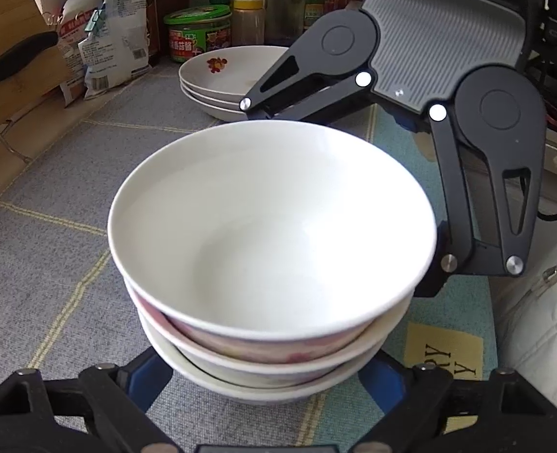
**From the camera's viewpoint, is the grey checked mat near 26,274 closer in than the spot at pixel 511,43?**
no

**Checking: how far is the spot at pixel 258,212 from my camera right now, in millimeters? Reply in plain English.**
From where the picture was taken, the spot at pixel 258,212 is about 162 millimeters away.

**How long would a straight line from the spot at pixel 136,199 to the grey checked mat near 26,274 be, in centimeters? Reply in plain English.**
Taking depth into account, the spot at pixel 136,199 and the grey checked mat near 26,274 are 15.4 centimeters apart.

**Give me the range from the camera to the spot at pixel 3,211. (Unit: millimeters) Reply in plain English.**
In this image, the depth of the spot at pixel 3,211 is roughly 252 millimeters.

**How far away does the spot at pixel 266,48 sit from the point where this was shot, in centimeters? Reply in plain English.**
Relative to the camera, the spot at pixel 266,48 sits at a depth of 42.5 centimeters.

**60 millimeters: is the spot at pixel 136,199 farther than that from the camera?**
yes

